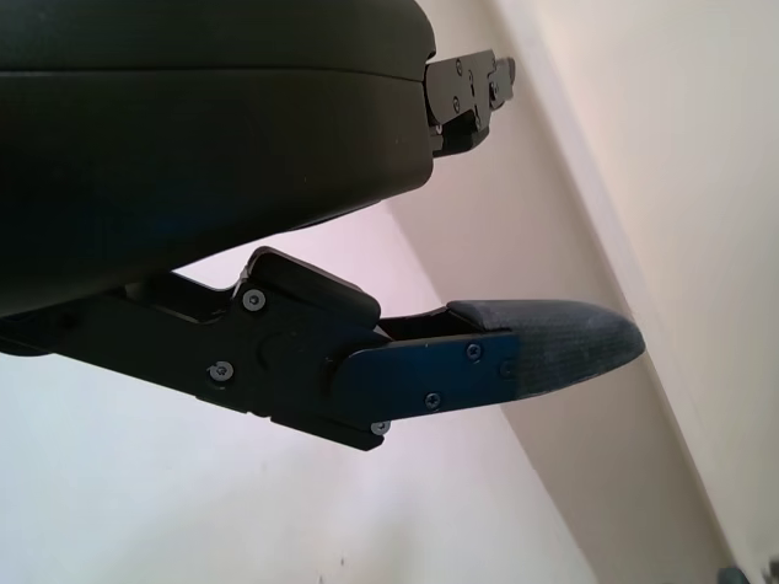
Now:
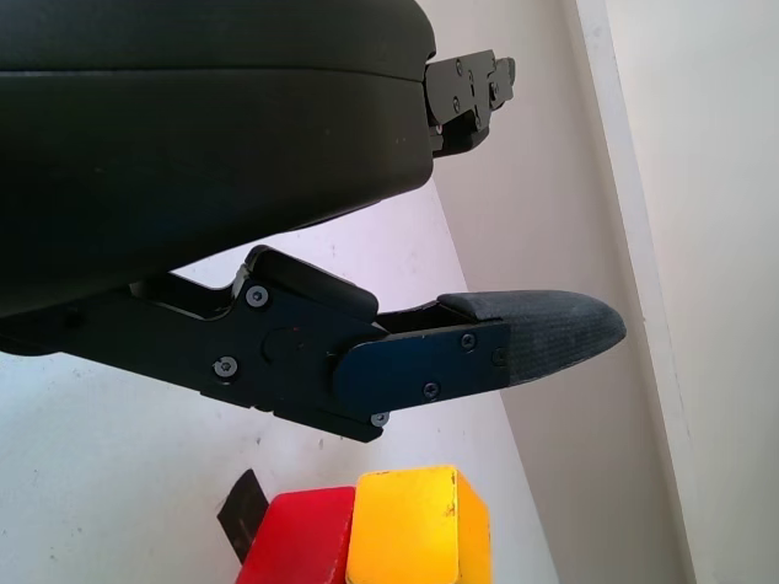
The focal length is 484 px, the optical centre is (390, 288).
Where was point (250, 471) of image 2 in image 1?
out of view
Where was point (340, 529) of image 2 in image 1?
out of view
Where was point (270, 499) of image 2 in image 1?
out of view
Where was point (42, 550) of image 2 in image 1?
out of view
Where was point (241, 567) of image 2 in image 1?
out of view
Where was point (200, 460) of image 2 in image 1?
out of view
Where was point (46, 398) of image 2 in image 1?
out of view
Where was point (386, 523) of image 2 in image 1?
out of view
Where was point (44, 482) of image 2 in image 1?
out of view
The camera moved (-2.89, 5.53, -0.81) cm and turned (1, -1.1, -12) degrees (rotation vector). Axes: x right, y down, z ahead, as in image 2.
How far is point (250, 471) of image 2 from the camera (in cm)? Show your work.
Match in image 1: out of view, so can't triangulate
Depth by eye ≈ 20.8 cm
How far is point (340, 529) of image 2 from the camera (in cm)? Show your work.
Match in image 1: out of view, so can't triangulate
Depth by eye ≈ 19.0 cm
